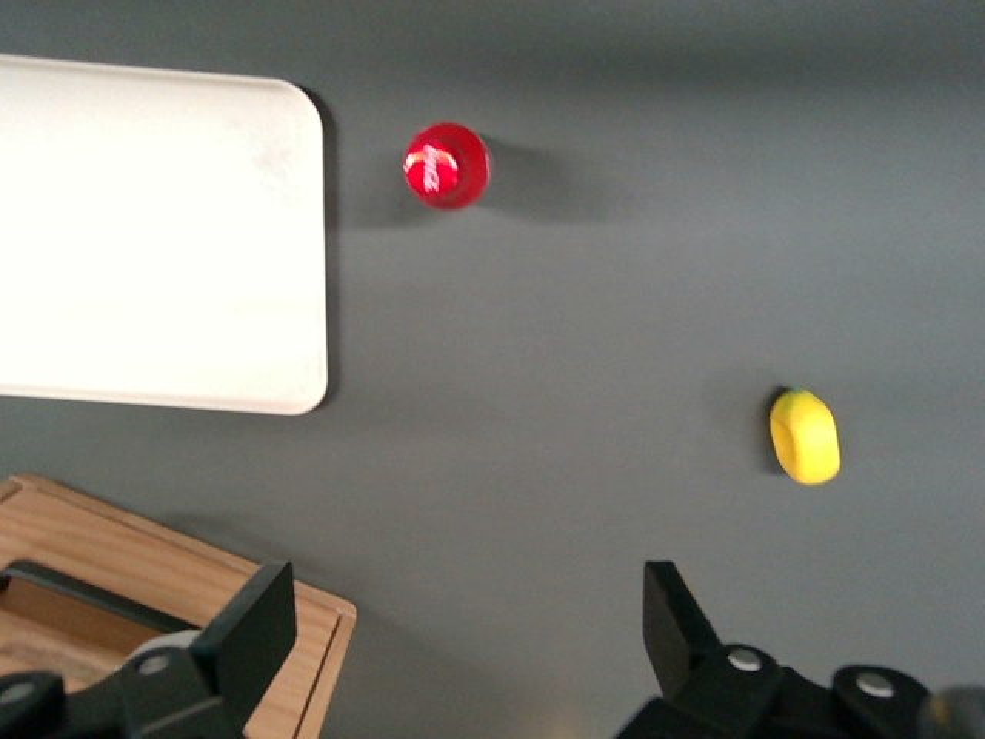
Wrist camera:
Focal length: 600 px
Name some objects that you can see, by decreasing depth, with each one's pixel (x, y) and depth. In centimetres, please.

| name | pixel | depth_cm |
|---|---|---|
| wooden box | [43, 521] | 50.0 |
| yellow toy lemon | [802, 428] | 48.2 |
| white rectangular tray | [162, 233] | 46.5 |
| red ball | [447, 165] | 30.2 |

